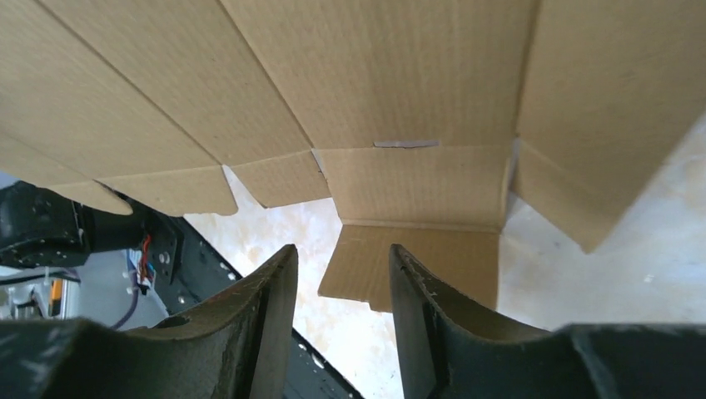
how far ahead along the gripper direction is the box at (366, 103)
about 0.032 meters
